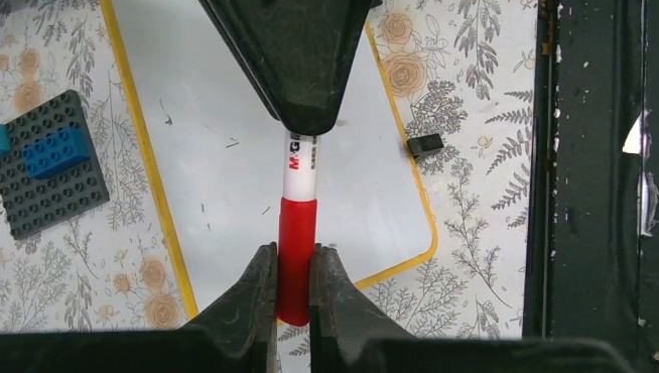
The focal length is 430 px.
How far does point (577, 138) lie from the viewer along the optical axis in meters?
0.36

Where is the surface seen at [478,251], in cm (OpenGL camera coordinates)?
(12.5, -5.5, -36.9)

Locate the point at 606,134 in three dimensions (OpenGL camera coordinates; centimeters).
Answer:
(21.9, 4.1, -35.4)

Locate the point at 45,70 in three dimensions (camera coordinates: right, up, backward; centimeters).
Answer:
(-31.7, 13.0, -46.8)

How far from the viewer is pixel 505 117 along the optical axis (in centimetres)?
37.1

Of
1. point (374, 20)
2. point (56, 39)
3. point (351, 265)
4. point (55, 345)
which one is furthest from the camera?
point (56, 39)

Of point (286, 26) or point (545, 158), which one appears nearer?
point (286, 26)

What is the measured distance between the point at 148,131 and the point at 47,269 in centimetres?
33.2

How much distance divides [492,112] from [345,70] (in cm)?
30.0

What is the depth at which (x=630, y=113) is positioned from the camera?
0.35m

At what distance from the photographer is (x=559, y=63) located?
364mm

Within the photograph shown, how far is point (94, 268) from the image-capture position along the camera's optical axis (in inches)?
17.50

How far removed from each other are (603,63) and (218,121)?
307mm

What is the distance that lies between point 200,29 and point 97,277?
12.20 inches

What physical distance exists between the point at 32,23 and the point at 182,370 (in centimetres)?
57.6

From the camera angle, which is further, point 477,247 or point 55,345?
point 477,247

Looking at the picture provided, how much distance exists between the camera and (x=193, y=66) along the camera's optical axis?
26.0cm

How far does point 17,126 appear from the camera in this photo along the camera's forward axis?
1.513ft

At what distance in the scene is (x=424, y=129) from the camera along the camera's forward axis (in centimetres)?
38.3

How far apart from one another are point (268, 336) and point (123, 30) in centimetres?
22.1

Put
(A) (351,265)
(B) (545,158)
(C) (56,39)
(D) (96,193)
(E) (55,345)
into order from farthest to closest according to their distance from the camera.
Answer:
(C) (56,39) → (D) (96,193) → (B) (545,158) → (A) (351,265) → (E) (55,345)

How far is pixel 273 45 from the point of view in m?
0.10

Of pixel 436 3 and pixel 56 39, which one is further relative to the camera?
pixel 56 39
